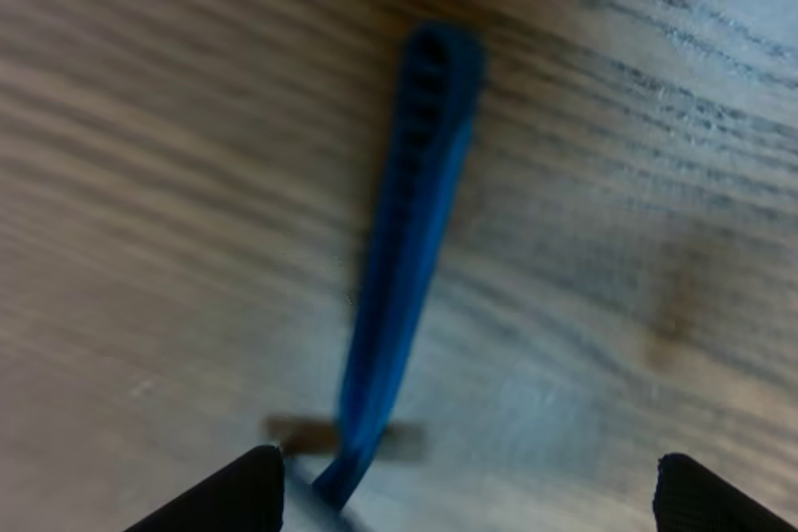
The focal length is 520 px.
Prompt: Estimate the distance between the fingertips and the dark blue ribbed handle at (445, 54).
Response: approx. 2.8 inches

